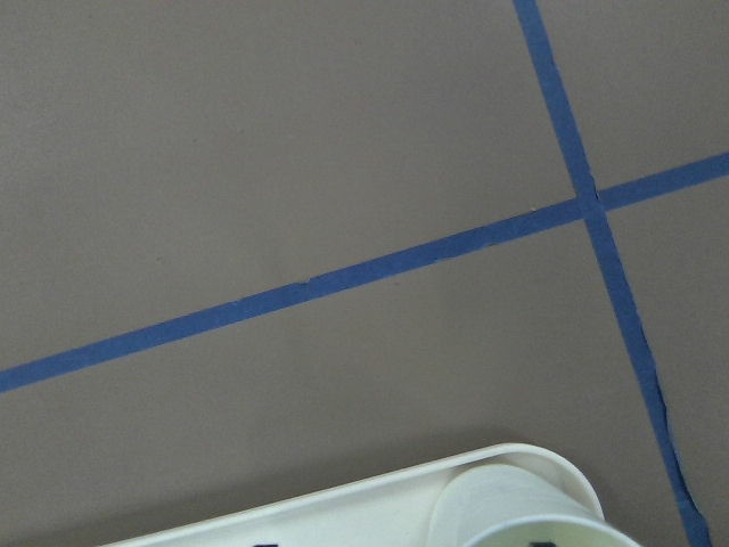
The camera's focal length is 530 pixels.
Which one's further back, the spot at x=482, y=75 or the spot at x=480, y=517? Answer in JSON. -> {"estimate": "spot at x=482, y=75"}
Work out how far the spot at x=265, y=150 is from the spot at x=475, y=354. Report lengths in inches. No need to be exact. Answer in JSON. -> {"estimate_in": 5}
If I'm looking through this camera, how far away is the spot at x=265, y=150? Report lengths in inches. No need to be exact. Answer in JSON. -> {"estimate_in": 10}
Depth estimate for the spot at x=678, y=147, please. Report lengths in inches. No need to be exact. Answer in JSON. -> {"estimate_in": 9}
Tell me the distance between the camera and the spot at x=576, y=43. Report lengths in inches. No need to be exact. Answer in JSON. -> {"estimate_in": 10}
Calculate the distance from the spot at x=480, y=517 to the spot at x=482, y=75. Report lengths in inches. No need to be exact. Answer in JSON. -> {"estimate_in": 7}
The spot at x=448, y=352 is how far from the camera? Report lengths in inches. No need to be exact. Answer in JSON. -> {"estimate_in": 9}
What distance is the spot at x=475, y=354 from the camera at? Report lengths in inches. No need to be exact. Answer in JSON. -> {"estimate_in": 9}
